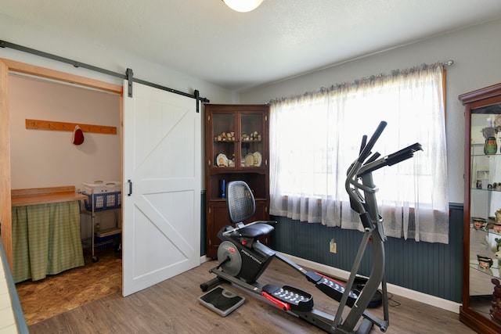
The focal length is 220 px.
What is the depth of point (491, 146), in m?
1.790
